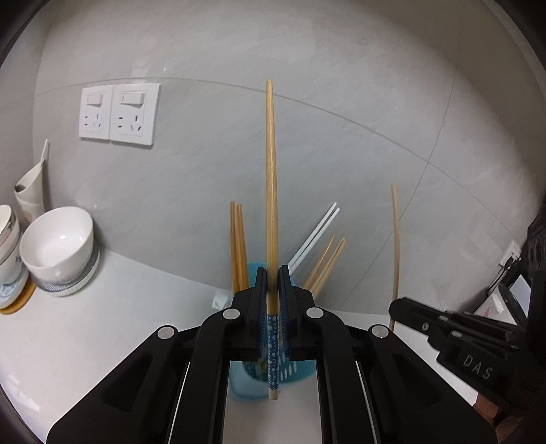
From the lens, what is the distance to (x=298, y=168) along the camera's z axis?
255mm

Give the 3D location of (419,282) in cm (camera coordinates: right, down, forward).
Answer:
(32.2, 12.5, 35.9)

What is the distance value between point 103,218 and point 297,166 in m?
0.358

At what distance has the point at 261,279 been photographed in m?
0.105

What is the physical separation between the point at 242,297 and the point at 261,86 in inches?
8.76

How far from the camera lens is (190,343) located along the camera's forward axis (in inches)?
2.67

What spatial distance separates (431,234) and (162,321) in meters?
0.486

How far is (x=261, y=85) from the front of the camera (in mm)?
204

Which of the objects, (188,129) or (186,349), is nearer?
(186,349)

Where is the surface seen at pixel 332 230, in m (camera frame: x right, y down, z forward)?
(0.090, 0.009, 0.299)

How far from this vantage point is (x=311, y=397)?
0.239 m

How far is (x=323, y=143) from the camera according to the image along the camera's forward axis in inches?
9.32

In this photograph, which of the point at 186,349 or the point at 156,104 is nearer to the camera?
the point at 186,349

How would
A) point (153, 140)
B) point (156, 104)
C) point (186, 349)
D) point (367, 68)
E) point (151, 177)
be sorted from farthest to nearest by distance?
point (151, 177)
point (153, 140)
point (156, 104)
point (367, 68)
point (186, 349)

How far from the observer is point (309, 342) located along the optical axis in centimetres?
6.7

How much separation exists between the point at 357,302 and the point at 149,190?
1.416 ft

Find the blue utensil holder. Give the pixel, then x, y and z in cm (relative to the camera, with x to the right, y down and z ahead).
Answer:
[254,382], at (-1.5, 14.7, 15.4)

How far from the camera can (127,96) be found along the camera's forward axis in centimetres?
19.4
